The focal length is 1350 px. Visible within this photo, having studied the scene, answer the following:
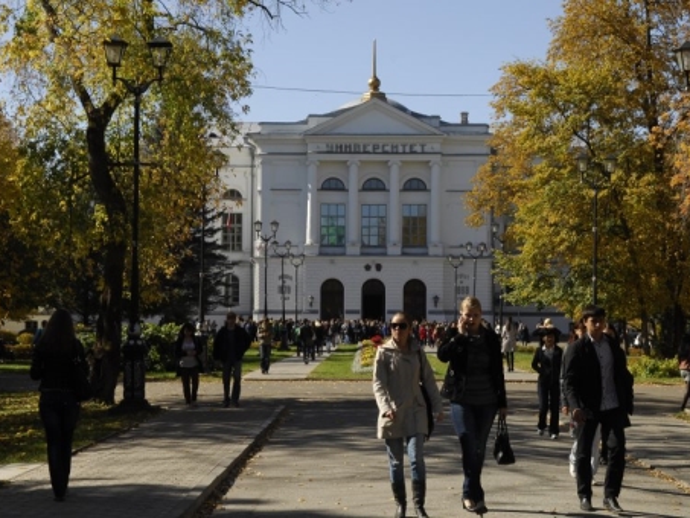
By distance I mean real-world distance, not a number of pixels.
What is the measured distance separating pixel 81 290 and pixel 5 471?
4277 cm

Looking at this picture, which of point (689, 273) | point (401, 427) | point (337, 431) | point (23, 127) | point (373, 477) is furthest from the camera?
point (689, 273)

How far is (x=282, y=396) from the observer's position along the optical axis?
29.5 meters

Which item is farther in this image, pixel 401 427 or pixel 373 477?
pixel 373 477

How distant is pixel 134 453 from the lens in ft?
53.2

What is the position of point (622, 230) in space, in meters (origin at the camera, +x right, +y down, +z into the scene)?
(9.50, -0.97, 45.98)

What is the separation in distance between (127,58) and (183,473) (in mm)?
12361

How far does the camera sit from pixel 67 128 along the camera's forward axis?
2647 cm

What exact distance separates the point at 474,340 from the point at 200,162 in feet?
54.8

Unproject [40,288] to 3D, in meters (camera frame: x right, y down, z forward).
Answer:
(-11.78, 1.15, 52.31)

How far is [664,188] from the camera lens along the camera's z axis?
44.3 m

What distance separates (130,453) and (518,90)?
38290 millimetres

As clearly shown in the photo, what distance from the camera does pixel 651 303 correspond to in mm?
45709

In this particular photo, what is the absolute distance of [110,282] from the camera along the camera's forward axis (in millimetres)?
26455

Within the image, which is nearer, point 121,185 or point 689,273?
point 121,185

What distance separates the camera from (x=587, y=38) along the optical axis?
48212 mm

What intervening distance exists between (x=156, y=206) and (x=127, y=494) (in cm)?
1728

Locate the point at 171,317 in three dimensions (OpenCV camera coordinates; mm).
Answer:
(-8049, 2719, 62609)

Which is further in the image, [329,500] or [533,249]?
[533,249]

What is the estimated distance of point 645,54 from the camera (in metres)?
46.7

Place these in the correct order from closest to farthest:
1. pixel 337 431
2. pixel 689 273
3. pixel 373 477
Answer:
pixel 373 477 → pixel 337 431 → pixel 689 273

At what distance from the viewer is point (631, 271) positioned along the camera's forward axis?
1795 inches

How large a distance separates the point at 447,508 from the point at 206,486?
2.47 metres
